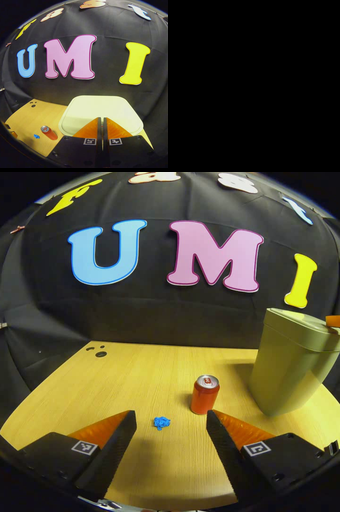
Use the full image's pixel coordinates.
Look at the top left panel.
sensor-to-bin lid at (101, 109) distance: 20.3 centimetres.
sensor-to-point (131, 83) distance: 40.0 centimetres.
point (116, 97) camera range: 27.8 centimetres.
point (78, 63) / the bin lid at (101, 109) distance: 31.9 centimetres.
